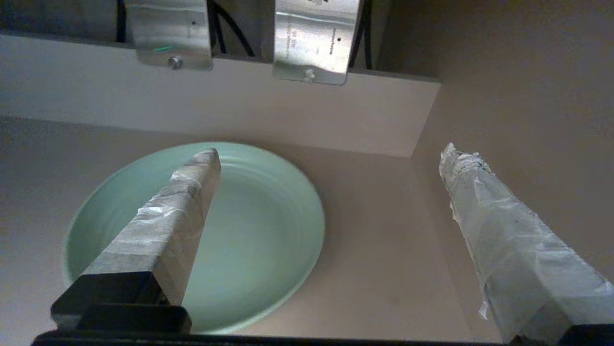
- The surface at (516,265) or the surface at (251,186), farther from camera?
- The surface at (251,186) is deeper.
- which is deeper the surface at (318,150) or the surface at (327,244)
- The surface at (318,150) is farther.
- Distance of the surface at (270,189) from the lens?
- Depth: 0.32m.
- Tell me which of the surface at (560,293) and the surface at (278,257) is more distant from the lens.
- I think the surface at (278,257).
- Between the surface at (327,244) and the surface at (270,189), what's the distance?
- The distance is about 0.08m.
